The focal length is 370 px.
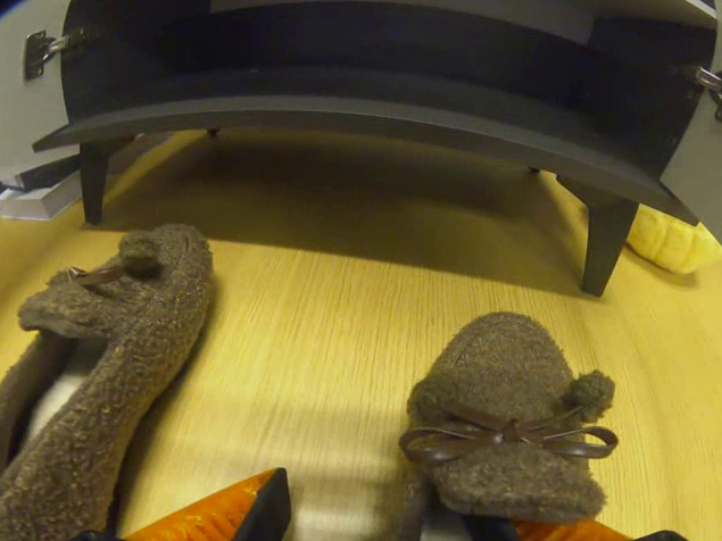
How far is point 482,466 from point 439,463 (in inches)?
0.58

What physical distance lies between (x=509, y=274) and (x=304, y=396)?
0.191 metres

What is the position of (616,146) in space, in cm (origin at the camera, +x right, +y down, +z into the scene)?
(20.5, -12.9, 22.8)

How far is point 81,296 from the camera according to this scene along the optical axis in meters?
0.116

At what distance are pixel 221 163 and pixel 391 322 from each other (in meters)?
0.301

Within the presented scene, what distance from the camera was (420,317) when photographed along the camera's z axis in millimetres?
226

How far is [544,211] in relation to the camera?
1.202 ft

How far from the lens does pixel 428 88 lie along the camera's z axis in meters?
0.265

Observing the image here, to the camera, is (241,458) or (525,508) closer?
(525,508)

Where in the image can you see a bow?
[501, 423]

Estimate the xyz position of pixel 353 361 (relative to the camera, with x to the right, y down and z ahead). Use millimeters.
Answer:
(-5, 58, 195)

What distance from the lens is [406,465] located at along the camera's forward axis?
0.149 m

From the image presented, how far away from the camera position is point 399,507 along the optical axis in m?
0.131

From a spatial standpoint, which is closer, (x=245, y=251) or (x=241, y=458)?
(x=241, y=458)

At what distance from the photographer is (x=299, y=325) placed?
0.211 meters

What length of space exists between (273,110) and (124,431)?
0.195 meters

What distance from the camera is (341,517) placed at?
12.5 centimetres

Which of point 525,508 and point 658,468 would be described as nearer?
point 525,508
